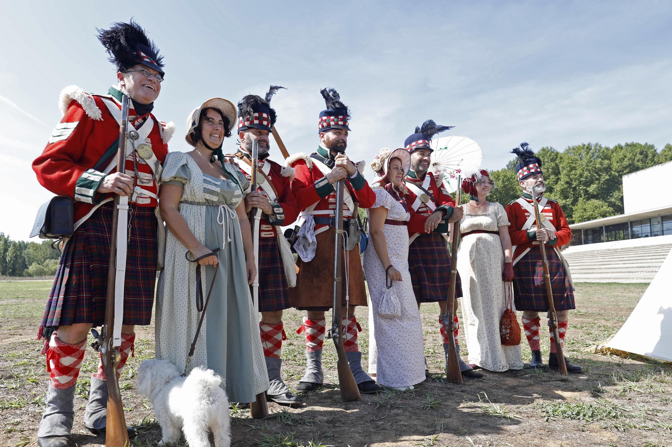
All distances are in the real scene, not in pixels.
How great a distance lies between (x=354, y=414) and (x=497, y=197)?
157 ft

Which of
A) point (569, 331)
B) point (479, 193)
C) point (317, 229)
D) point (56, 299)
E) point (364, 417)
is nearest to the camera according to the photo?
point (56, 299)

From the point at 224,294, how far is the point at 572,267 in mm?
34611

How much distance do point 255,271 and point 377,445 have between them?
1495 mm

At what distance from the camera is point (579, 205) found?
53281mm

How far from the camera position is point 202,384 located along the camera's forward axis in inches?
99.4

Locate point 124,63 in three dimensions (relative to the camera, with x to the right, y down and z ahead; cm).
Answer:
(-147, -111, 319)

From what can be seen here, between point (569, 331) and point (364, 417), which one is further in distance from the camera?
point (569, 331)

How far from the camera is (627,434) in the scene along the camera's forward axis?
3.13 m

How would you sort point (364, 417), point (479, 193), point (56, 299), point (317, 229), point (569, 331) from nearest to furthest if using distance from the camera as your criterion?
point (56, 299) < point (364, 417) < point (317, 229) < point (479, 193) < point (569, 331)

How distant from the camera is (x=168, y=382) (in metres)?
2.72

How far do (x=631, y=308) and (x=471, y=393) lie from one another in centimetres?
945

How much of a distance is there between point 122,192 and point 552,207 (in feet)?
16.7

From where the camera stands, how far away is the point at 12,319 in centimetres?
944

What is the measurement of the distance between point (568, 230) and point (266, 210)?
161 inches

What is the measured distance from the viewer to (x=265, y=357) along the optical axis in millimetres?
4000

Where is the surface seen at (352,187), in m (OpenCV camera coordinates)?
(0.16, -0.34, 4.38)

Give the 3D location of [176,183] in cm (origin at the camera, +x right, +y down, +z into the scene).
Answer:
(-107, -27, 306)

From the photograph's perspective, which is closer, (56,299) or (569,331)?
(56,299)

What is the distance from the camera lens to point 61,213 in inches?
110

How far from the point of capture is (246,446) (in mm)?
2838

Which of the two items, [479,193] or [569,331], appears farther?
[569,331]

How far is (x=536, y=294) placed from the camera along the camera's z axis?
5422 mm
